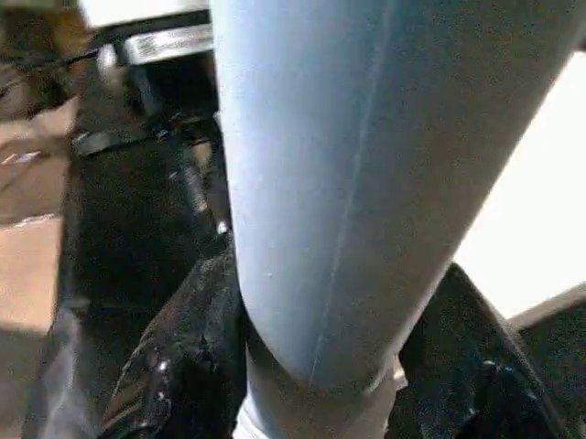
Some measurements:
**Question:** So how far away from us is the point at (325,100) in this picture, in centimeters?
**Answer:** 4.2 cm

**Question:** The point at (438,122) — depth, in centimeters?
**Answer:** 4.2 cm

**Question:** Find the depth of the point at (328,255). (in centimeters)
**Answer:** 5.6 cm

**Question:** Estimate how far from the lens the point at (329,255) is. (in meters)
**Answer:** 0.056 m

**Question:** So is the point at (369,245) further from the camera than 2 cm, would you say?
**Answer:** yep

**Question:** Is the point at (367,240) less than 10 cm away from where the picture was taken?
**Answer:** yep

